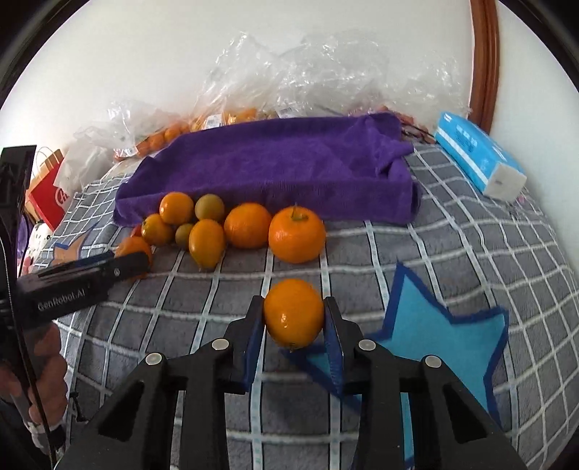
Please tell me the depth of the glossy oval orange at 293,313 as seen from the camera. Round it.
Depth: 10 cm.
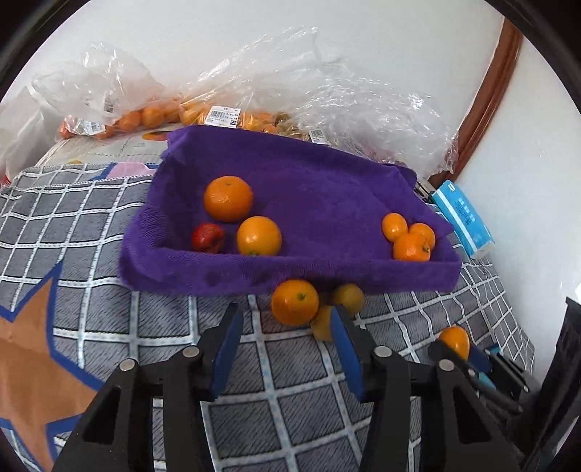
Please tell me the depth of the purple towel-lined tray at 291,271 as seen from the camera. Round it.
Depth: 14 cm.
